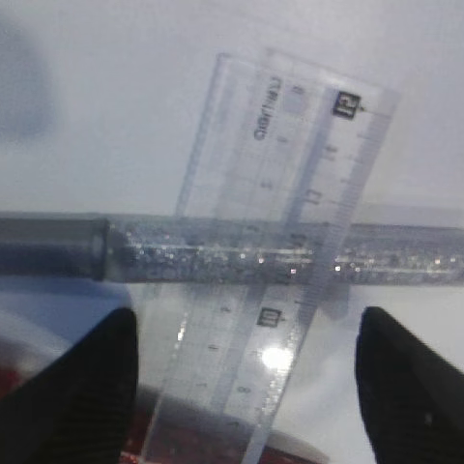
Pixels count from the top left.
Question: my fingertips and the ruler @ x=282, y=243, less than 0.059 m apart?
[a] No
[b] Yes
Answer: b

